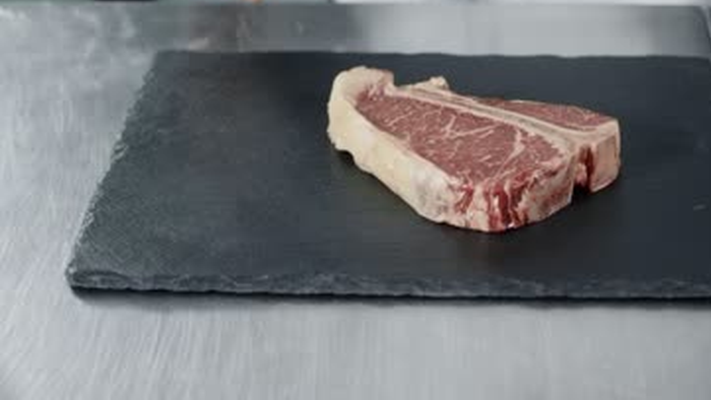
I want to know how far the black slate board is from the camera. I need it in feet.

5.2 feet

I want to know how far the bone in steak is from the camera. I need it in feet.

5.4 feet

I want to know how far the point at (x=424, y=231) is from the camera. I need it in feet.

5.2 feet

